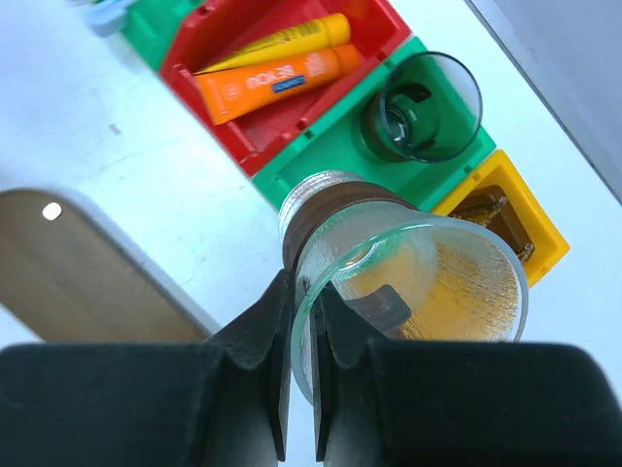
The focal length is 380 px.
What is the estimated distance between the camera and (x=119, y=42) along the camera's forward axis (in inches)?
13.79

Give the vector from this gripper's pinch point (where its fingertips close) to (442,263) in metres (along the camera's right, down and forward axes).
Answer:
(0.060, -0.005, 0.015)

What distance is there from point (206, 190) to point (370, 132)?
0.165 metres

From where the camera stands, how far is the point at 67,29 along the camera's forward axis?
13.48 inches

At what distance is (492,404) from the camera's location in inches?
1.19

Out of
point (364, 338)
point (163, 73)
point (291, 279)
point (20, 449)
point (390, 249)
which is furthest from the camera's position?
point (163, 73)

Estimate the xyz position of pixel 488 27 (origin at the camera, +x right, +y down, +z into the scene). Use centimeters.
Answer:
(20.1, -22.9, 42.5)

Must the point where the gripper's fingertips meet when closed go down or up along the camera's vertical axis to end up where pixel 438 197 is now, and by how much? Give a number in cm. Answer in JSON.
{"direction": "up", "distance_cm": 4.9}

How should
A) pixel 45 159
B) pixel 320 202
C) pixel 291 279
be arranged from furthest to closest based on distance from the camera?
pixel 45 159
pixel 320 202
pixel 291 279

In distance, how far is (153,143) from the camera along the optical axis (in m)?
0.362

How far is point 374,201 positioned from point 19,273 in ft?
1.082

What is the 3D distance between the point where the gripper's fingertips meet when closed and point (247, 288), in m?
0.247

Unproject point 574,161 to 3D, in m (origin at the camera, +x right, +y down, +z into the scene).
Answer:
(0.311, -0.082, 0.442)

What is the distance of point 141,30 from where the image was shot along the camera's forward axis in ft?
1.021

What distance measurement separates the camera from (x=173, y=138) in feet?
1.196

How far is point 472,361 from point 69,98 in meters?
0.414

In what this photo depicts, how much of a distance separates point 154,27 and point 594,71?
43.7 cm

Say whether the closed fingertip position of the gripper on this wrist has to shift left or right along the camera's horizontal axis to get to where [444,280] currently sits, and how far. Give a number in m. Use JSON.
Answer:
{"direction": "right", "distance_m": 0.062}

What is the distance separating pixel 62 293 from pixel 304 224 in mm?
282

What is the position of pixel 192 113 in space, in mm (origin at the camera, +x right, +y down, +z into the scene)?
(-111, -114, 366)

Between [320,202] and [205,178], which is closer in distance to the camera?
[320,202]

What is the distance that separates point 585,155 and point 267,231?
39.2 centimetres

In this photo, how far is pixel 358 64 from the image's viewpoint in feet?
1.177

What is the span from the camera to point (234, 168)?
0.376 m

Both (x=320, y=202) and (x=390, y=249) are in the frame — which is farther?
(x=390, y=249)

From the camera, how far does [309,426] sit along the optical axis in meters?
0.407

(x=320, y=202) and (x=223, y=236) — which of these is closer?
(x=320, y=202)
